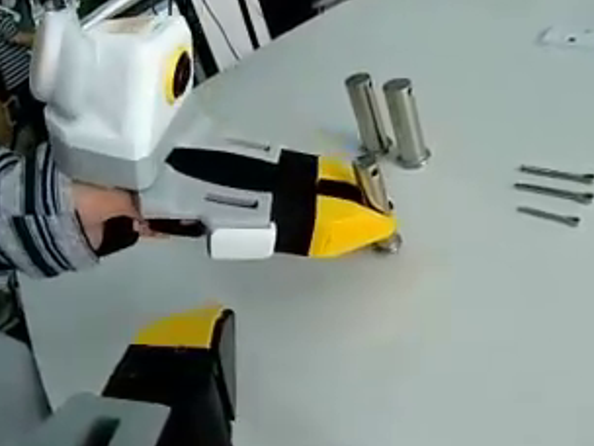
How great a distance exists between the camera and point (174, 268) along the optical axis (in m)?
0.303

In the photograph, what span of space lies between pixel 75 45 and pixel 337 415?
19.3 centimetres

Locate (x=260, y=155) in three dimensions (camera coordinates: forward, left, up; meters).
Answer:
(0.228, 0.020, 0.036)

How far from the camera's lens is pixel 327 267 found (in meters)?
0.253

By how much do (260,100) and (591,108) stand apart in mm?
358

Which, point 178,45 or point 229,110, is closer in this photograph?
point 178,45

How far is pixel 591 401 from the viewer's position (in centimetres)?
13.4

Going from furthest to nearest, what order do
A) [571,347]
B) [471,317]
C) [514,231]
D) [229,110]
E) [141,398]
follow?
[229,110], [514,231], [471,317], [571,347], [141,398]

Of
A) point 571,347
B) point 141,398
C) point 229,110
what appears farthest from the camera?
point 229,110

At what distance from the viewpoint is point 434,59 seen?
411 mm

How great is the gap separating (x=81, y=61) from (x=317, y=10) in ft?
8.158

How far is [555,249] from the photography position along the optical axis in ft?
0.640

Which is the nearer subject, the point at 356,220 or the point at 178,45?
the point at 178,45

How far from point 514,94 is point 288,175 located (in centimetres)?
22.7

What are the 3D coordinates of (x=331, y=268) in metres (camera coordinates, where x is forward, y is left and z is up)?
(0.251, -0.020, -0.028)

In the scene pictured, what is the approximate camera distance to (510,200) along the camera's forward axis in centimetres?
23.3

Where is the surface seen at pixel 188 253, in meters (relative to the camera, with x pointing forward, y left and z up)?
(0.311, 0.084, -0.025)

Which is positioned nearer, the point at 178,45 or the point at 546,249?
the point at 178,45

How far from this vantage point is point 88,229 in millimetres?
200

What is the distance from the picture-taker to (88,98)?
0.154 m

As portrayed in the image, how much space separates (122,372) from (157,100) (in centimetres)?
11.7

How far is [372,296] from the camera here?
225 mm

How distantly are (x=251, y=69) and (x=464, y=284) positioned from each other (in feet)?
1.566
